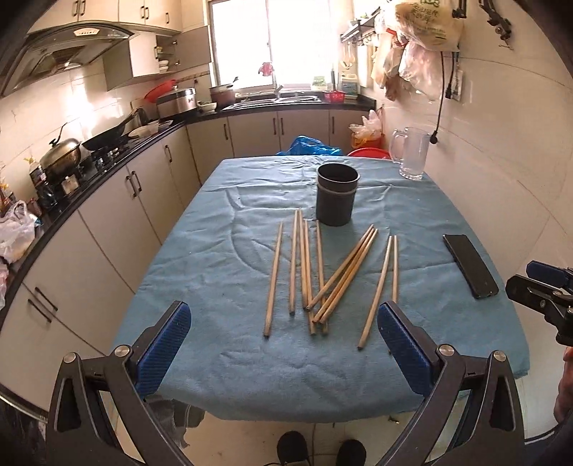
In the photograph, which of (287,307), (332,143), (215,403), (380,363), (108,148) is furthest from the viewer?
(332,143)

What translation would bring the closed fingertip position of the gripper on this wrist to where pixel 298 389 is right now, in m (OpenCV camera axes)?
(0.016, 0.135, 0.076)

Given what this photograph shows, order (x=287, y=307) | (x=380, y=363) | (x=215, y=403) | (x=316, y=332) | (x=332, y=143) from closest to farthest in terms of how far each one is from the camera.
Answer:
1. (x=215, y=403)
2. (x=380, y=363)
3. (x=316, y=332)
4. (x=287, y=307)
5. (x=332, y=143)

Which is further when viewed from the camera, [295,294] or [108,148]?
[108,148]

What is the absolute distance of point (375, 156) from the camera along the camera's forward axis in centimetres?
102.4

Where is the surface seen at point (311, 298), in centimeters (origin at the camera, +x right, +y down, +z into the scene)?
(3.7, 8.3, 29.8)

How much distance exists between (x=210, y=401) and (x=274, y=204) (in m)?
0.403

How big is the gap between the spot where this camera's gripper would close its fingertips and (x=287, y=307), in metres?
0.177

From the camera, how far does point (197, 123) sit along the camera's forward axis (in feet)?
4.683

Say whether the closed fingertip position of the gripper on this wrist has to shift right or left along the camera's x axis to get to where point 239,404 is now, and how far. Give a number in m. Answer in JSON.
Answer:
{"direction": "left", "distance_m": 0.052}

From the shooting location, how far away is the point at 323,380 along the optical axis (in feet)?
0.697

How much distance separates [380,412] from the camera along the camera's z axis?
181 mm

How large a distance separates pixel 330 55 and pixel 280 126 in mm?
993

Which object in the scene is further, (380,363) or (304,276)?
(304,276)

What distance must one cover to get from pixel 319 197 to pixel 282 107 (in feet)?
4.176

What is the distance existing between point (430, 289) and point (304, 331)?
0.707 feet

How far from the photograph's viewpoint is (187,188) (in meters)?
1.585

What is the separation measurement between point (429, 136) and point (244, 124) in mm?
1312

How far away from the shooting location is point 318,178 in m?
0.380

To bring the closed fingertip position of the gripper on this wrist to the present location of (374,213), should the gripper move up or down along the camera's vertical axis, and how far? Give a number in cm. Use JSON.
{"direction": "up", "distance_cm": 9.1}

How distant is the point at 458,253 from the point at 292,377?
14.77 inches

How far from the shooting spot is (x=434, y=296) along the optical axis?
0.926 ft

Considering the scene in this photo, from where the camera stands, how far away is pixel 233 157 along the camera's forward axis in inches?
63.86

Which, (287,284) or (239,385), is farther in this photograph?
(287,284)

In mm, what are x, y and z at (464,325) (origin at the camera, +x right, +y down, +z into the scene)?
(276, 132, 234)

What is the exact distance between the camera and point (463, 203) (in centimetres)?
55.9

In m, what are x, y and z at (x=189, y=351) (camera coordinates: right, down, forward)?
(-0.126, 0.148, 0.245)
